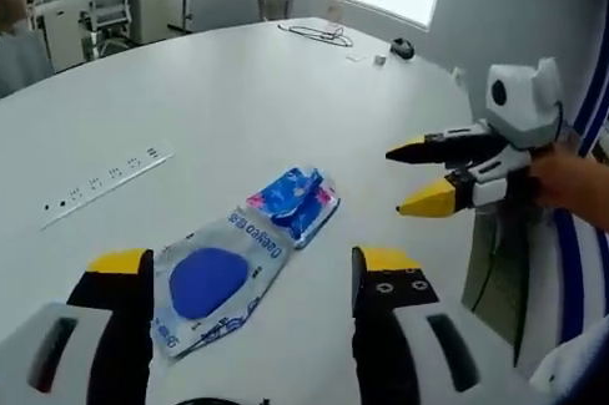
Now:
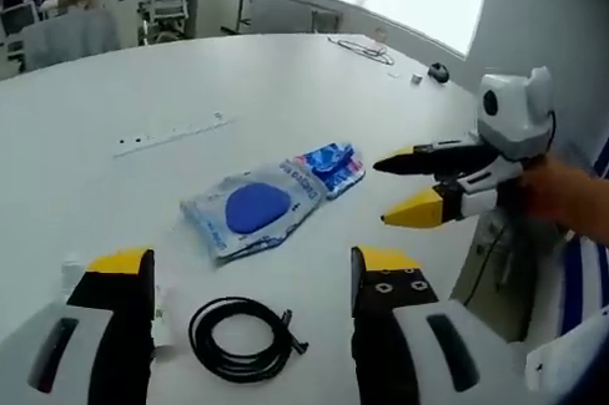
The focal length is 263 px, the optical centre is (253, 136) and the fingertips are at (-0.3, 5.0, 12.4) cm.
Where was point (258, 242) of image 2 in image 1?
[216, 328]
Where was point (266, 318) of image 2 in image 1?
out of view
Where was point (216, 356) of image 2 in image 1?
out of view
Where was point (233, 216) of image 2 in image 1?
[181, 298]
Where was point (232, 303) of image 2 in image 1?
[200, 403]
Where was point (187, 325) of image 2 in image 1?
out of view
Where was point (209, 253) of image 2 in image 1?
[159, 349]
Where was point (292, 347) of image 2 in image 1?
out of view
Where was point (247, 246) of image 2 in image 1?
[203, 336]
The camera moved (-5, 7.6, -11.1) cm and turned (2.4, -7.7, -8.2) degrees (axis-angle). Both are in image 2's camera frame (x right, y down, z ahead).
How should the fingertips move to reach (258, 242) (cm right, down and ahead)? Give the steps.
Match in image 1: (216, 328)
Lens distortion: too large to triangulate
Depth ≈ 34.8 cm
Right of the camera ≈ 0.8 cm
Down from the camera ≈ 14.9 cm
From the fingertips = (right, down, depth) - fingertips = (0.8, 14.9, 34.8) - (-0.3, 5.0, 12.4) = (1.1, 9.9, 22.4) cm
If I closed now, would that point be between the fingertips? no
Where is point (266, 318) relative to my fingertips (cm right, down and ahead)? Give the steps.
Match in image 1: out of view, so can't triangulate
Depth ≈ 25.4 cm
Right of the camera ≈ 1.5 cm
Down from the camera ≈ 21.4 cm
From the fingertips = (right, down, depth) - fingertips = (1.5, 21.4, 25.4) - (-0.3, 5.0, 12.4) = (1.8, 16.4, 13.0) cm
If I closed now, would that point be between the fingertips? no
